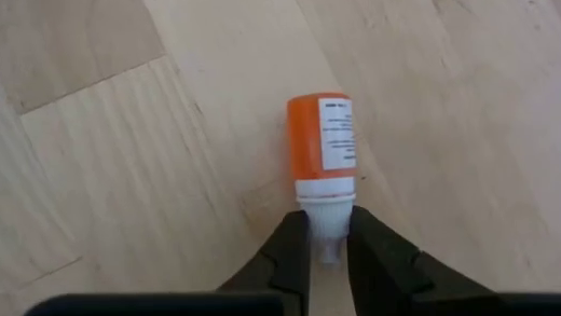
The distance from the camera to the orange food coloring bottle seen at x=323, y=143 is 89 millimetres.
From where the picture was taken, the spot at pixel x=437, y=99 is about 116 millimetres away.
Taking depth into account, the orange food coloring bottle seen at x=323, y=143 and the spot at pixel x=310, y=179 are 10 millimetres apart.
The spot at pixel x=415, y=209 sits 110 millimetres from the camera.
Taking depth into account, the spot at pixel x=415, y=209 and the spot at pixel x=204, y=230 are 66 millimetres apart.
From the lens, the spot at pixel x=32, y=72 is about 105 millimetres away.
